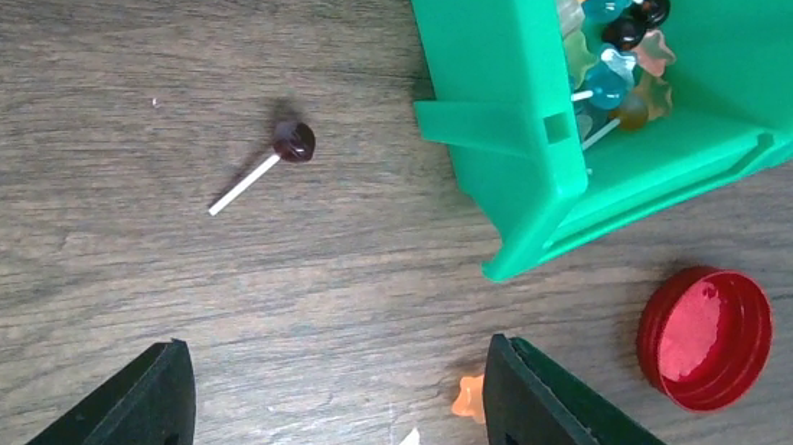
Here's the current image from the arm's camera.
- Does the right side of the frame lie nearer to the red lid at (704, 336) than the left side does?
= yes
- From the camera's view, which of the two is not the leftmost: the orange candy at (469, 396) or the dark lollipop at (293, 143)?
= the orange candy
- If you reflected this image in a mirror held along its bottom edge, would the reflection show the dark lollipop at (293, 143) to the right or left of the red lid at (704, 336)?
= left
